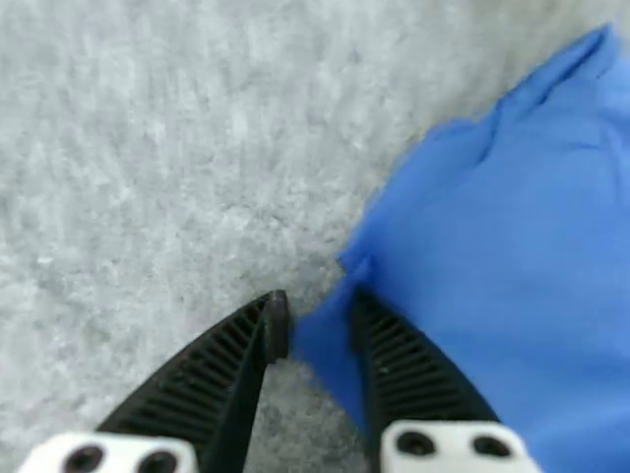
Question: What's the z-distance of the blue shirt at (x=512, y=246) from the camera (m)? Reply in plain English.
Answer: Seen from the camera, the blue shirt at (x=512, y=246) lies at a depth of 0.138 m.

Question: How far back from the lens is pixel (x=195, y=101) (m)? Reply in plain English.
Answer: Relative to the camera, pixel (x=195, y=101) sits at a depth of 0.133 m.

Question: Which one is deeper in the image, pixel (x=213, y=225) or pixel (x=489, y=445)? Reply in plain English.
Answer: From the camera's viewpoint, the farther of pixel (x=489, y=445) and pixel (x=213, y=225) is pixel (x=213, y=225).

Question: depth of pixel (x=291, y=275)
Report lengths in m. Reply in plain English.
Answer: Relative to the camera, pixel (x=291, y=275) sits at a depth of 0.146 m.

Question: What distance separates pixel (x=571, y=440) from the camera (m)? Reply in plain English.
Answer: The distance between the camera and pixel (x=571, y=440) comes out to 0.138 m.

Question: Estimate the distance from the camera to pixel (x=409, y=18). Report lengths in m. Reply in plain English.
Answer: From the lens, pixel (x=409, y=18) is about 0.137 m away.

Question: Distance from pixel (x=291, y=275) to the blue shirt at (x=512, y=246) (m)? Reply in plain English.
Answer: Between the blue shirt at (x=512, y=246) and pixel (x=291, y=275), the distance is 0.069 m.

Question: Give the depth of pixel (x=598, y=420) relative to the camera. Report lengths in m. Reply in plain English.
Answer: Seen from the camera, pixel (x=598, y=420) lies at a depth of 0.139 m.

